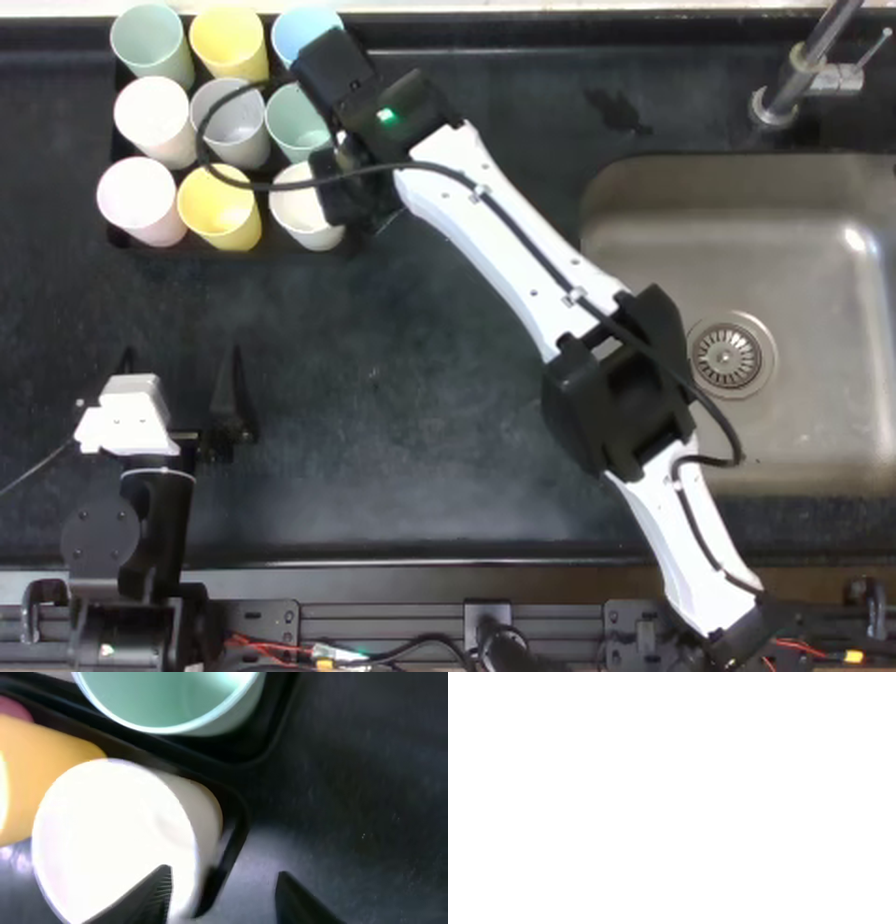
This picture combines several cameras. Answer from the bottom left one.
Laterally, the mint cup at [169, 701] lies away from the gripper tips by 0.042 m left.
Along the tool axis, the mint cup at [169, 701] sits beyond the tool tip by 0.090 m.
